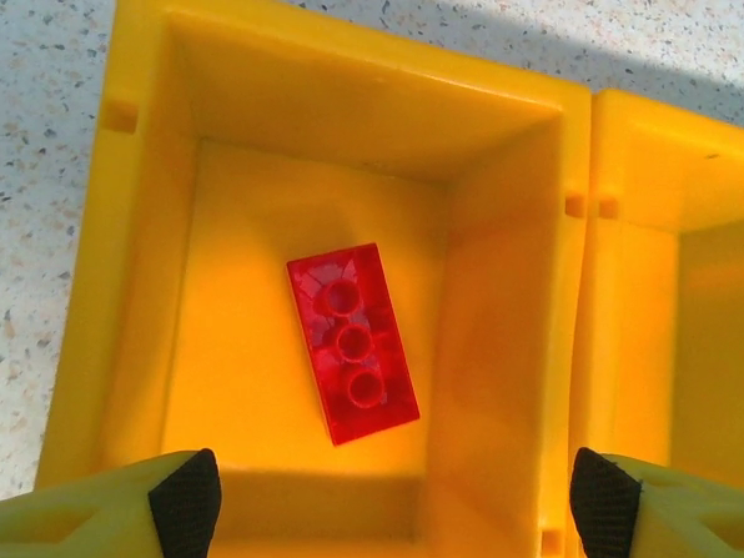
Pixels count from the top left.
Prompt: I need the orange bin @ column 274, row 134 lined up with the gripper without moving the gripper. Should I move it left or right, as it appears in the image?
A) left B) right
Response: B) right

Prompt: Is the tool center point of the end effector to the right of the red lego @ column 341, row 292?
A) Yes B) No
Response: A) Yes

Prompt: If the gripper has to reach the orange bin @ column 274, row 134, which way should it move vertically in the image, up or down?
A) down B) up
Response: B) up

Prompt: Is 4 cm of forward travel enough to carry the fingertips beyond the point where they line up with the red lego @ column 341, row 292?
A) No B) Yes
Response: A) No

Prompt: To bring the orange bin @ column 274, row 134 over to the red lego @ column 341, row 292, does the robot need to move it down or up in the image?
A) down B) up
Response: A) down

